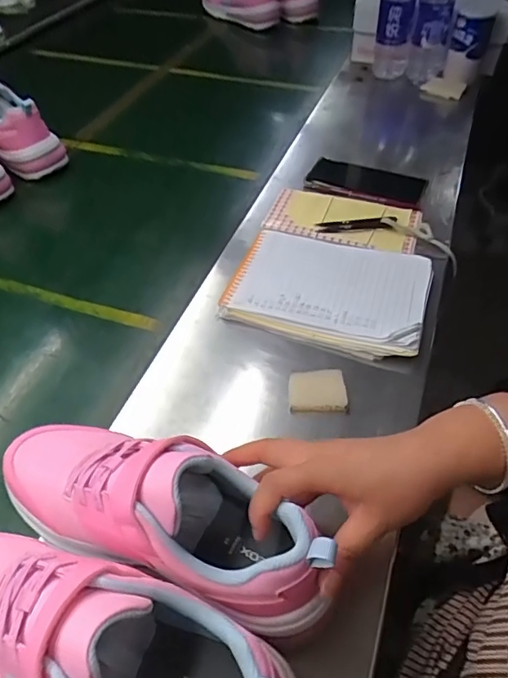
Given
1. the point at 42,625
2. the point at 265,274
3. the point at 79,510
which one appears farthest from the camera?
the point at 265,274

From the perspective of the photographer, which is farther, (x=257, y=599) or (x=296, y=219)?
(x=296, y=219)

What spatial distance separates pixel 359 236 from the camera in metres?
0.64

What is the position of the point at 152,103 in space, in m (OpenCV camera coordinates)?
(-0.234, -0.541, 1.170)

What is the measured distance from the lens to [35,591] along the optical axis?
28.7 centimetres

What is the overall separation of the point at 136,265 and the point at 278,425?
0.31 metres

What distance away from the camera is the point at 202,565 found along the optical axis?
30.1 centimetres

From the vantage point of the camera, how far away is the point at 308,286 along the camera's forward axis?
58.1 centimetres

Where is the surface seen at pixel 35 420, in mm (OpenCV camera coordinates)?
(-220, 82, 508)

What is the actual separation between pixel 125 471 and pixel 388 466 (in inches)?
6.61

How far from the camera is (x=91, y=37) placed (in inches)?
41.86

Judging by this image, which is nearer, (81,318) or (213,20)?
(81,318)

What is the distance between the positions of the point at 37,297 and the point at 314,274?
33.9 centimetres

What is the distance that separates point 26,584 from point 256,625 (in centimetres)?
14.3

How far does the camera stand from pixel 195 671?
1.015 feet

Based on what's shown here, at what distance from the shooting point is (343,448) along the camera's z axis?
33.1 cm

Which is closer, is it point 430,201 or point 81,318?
point 81,318

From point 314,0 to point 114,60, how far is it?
522 millimetres

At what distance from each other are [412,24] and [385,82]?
106mm

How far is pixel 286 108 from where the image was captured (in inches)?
40.91

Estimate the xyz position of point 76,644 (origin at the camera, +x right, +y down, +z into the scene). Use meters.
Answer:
(-0.091, 0.156, 0.256)

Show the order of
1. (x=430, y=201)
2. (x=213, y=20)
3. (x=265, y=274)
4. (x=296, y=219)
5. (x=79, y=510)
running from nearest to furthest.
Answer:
(x=79, y=510) → (x=265, y=274) → (x=296, y=219) → (x=430, y=201) → (x=213, y=20)

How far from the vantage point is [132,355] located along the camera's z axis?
0.55 m
